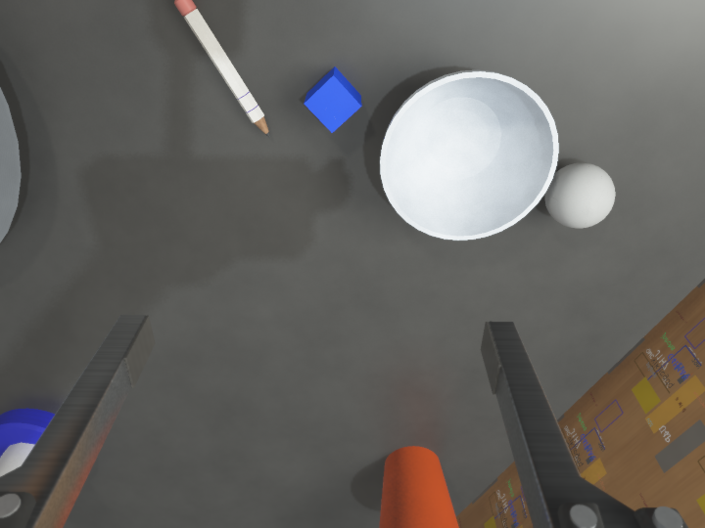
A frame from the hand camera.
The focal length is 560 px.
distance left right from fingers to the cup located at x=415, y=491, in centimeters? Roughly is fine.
right 6 cm

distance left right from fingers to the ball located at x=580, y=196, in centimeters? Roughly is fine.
right 15 cm

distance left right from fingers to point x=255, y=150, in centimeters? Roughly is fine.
left 6 cm

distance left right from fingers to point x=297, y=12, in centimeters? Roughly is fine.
left 3 cm

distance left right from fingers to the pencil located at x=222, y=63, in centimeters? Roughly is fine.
left 7 cm

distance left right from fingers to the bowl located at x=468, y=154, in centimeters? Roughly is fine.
right 8 cm

